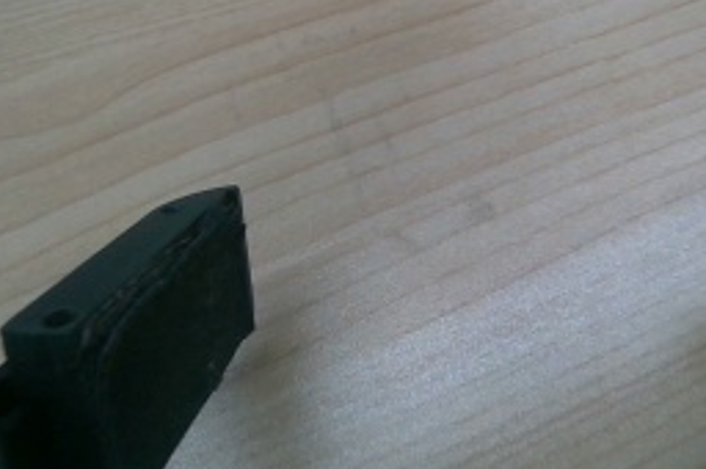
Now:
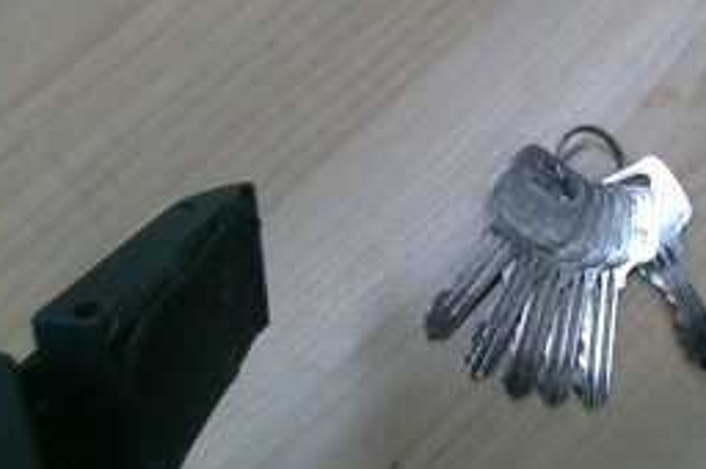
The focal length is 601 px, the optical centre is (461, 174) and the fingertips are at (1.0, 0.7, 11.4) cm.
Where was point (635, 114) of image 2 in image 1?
out of view
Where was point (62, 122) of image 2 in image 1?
[343, 58]
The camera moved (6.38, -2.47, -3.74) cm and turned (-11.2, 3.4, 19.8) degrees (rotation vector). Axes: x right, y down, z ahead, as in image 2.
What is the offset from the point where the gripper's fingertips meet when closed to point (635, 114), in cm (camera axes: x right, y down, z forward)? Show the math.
In image 1: out of view, so can't triangulate
Depth by eye ≈ 15.2 cm
Right of the camera = (x − centre x) × depth ÷ focal length = (635 − 461) × 15.2 ÷ 601 = 4.4 cm
Down from the camera = (y − centre y) × depth ÷ focal length = (114 − 174) × 15.2 ÷ 601 = -1.5 cm
Offset = (right, down, depth) − fingertips = (4.4, -1.5, 15.2) − (1.0, 0.7, 11.4) = (3.4, -2.2, 3.8) cm
Between the fingers? no
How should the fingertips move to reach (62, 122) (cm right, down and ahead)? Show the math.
In image 1: (343, 58)
Lens distortion: small
Corrected for the turn = (343, 58) rotated by (11.2, -3.4, -19.8) degrees = (243, -13)
Shift in x = 243 − 62 = 181 px
Pixels from centre = 243 − 461 = -218 px
Depth = (focal length × move right − pixels from centre × move ahead) ÷ shift = (601 × 6.38 − (-218) × (-3.74)) ÷ 181 = (3834.38 − 815.32) ÷ 181 = 3019.06 ÷ 181 = 16.7 cm
Right of the camera = (x − centre x) × depth ÷ focal length = (62 − 461) × 16.7 ÷ 601 = -11.1 cm
Down from the camera = (y − centre y) × depth ÷ focal length = (122 − 174) × 16.7 ÷ 601 = -1.4 cm
Offset = (right, down, depth) − fingertips = (-11.1, -1.4, 16.7) − (1.0, 0.7, 11.4) = (-12.1, -2.1, 5.3) cm
Between the fingers? no
